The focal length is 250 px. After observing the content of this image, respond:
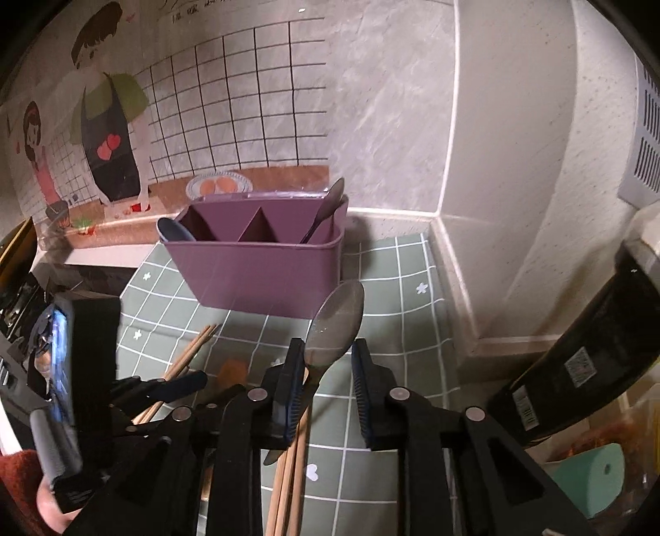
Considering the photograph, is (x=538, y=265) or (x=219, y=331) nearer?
(x=538, y=265)

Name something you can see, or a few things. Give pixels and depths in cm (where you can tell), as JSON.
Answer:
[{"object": "corner wall", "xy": [515, 164], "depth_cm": 12.6}, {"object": "caddy", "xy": [256, 271], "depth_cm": 23.1}, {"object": "metal spoon", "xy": [338, 317]}, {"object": "black appliance", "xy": [16, 264]}, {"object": "dark bottle", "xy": [578, 371]}, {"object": "blue utensil", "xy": [175, 230], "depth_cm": 23.2}]

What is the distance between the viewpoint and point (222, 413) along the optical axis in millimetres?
68

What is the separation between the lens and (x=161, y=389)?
15.9 centimetres

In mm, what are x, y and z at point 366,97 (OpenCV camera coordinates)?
(42, -202, 227)

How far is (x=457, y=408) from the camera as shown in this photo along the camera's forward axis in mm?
170

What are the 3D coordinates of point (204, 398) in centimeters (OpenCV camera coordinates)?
(-12.1, 11.5, 20.7)

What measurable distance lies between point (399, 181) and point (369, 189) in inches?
1.60

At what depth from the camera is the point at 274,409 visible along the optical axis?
72mm

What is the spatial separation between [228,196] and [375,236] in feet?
0.649

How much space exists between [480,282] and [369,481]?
0.190 meters

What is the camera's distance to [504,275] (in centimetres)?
15.0

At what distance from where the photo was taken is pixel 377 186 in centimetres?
30.6

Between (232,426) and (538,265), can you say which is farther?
(538,265)

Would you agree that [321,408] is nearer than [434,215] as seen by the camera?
Yes

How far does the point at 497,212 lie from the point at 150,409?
36.3cm

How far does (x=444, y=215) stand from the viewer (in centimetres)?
29.3

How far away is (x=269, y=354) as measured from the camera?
9.58 inches
